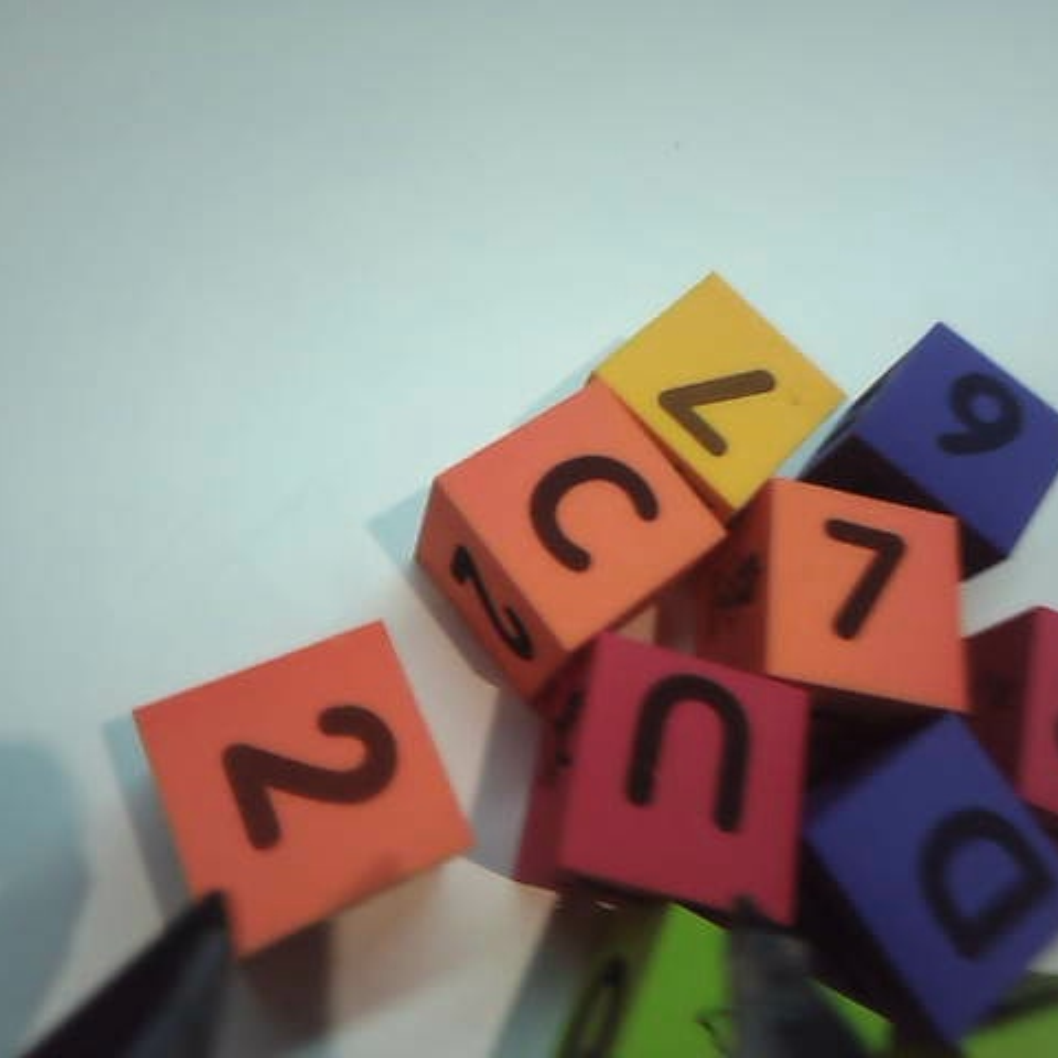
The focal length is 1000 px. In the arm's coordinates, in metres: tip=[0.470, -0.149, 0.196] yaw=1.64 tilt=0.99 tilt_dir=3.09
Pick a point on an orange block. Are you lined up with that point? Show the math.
Orange block: at (298, 770)
Spot straight below the gripper: (402, 993)
Gap right in the image ≈ -0.026 m
Gap up in the image ≈ 0.036 m
Image right, in the arm's axes = (cos(yaw), sin(yaw)) = (cos(1.64), sin(1.64)) = (-0.069, 0.998)
Image up, in the arm's axes = (-sin(yaw), cos(yaw)) = (-0.998, -0.069)
Move = gap right × image right + gap up × image up = -0.026 × (-0.069, 0.998) + 0.036 × (-0.998, -0.069) = (-0.034, -0.028) m
New position = tip + move = (0.470, -0.149) + (-0.034, -0.028) = (0.436, -0.177) m
Length of the move = √((-0.034)² + (-0.028)²) = 0.044 m
Lined up (within 0.02 m)? 0.044 ≥ 0.02, so no
